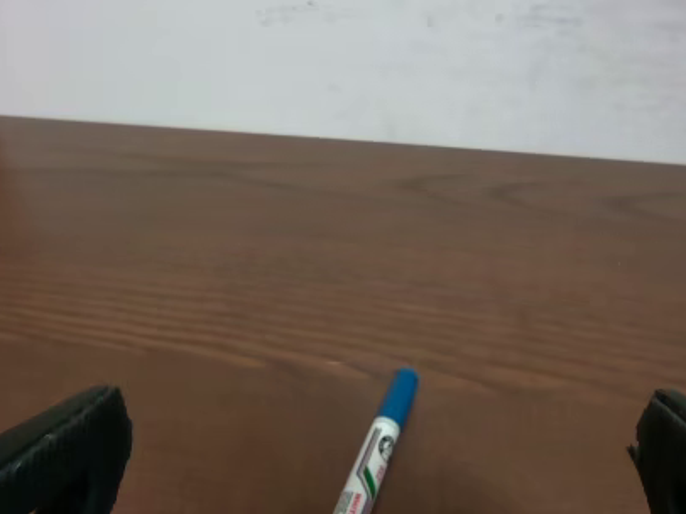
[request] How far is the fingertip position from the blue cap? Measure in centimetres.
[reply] 20.4
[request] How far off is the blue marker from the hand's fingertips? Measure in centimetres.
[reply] 17.8
